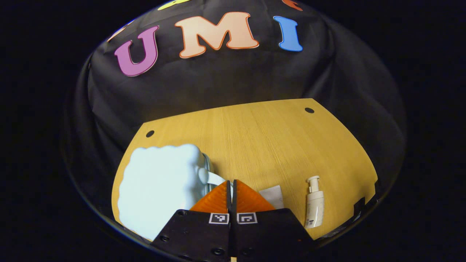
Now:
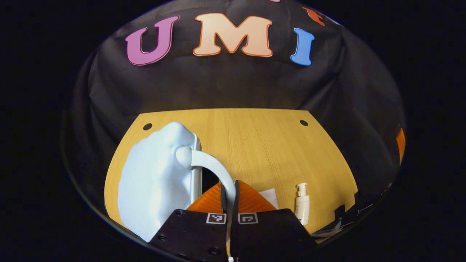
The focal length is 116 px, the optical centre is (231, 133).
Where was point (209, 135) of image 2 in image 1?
[208, 135]
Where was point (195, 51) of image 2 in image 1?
[181, 54]
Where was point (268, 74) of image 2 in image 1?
[260, 65]
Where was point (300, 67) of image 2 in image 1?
[292, 53]
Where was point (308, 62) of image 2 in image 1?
[299, 48]
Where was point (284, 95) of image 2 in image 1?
[283, 85]
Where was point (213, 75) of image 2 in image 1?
[205, 75]
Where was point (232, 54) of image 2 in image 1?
[218, 51]
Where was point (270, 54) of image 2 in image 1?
[256, 45]
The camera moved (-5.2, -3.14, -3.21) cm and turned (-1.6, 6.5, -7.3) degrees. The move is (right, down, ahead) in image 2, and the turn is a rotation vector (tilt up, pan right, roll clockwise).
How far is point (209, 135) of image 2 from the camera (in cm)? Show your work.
Same point in image 1: (208, 135)
Lens distortion: small
With the camera's turn undone = (208, 135) rotated by (1.6, -6.5, 7.3) degrees = (194, 128)
Disparity in x = 194 - 209 = -15 px
Pixels from centre = 194 - 231 = -37 px
Depth = (focal length * move right - pixels from centre * move ahead) / disparity = (116 * (-5.2) - (-37) * (-3.21)) / (-15) = (-603.2 - 118.77) / (-15) = -721.97 / (-15) = 48.1 cm
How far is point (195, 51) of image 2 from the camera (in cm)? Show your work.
Same point in image 1: (181, 54)
Lens distortion: too large to triangulate
Depth ~ 37.8 cm
